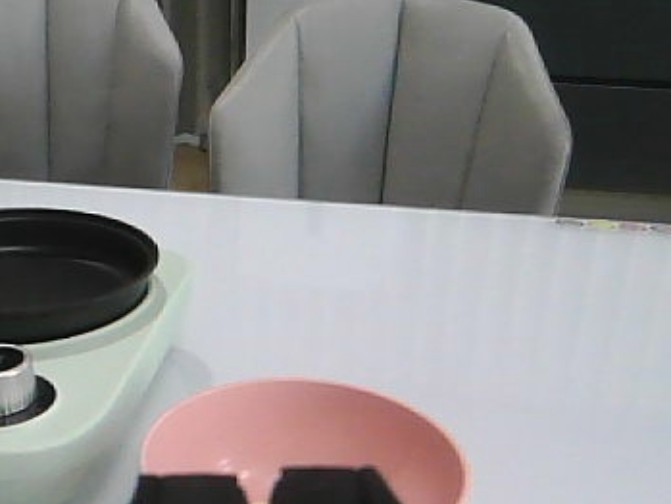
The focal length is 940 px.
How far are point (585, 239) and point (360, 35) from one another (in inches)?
23.93

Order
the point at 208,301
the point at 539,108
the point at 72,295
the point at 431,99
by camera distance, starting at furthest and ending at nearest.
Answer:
the point at 431,99 → the point at 539,108 → the point at 208,301 → the point at 72,295

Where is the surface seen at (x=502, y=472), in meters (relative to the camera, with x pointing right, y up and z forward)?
(0.085, -0.113, 0.496)

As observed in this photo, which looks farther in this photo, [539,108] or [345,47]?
[345,47]

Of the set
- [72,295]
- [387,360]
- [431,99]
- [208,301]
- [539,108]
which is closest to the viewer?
[72,295]

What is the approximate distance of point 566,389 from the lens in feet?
1.932

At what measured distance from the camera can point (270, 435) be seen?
0.428 meters

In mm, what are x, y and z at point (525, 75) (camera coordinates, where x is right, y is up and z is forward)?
(244, 227, 1272)

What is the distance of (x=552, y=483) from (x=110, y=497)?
221mm

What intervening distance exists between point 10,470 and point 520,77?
1026 millimetres

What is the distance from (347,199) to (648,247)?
0.580 metres

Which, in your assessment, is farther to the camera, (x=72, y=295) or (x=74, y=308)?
(x=72, y=295)

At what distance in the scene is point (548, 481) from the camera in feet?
1.613

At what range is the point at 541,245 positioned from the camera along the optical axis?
84.2 cm

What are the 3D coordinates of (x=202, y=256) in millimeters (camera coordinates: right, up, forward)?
(-107, -4, 758)

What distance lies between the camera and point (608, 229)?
2.923 feet

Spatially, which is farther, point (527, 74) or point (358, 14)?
point (358, 14)

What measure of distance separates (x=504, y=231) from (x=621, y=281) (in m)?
0.130

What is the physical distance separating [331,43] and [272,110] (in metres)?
0.132

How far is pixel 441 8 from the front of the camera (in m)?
1.359

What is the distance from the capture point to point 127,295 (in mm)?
480

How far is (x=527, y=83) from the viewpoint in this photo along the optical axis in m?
1.265

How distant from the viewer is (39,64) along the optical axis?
1757 mm
